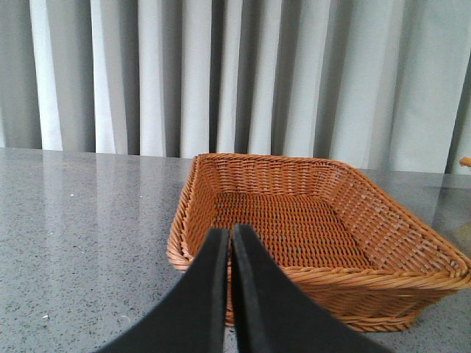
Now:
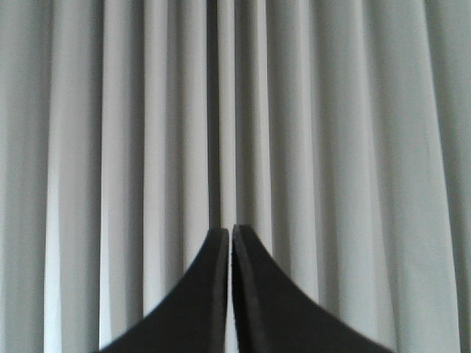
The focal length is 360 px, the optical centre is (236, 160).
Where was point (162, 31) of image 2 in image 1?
out of view
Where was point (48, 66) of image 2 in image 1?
out of view
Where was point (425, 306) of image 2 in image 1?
[436, 60]
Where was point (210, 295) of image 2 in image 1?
on the gripper
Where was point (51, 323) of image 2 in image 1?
[40, 42]
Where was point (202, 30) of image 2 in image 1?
out of view
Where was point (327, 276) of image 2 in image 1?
[339, 23]
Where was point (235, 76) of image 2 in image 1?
out of view
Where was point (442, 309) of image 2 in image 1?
[454, 63]
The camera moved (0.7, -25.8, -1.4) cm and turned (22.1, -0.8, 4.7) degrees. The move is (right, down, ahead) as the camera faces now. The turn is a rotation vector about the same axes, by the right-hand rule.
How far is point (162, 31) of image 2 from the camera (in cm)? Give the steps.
In image 1: out of view, so can't triangulate
Depth by eye ≈ 83.2 cm
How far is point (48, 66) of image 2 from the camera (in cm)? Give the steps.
In image 1: out of view, so can't triangulate
Depth by eye ≈ 84.9 cm
